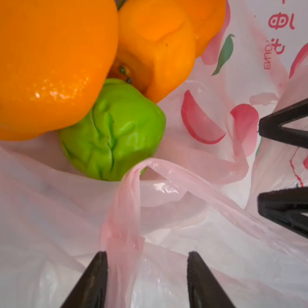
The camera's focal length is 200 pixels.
Gripper aimed at the green fruit at (113, 128), within 1 inch?
=> No.
How far forward is the green fruit at (113, 128), measured from the fingertips along where the gripper points (inches)?
=> Roughly 1.8 inches.
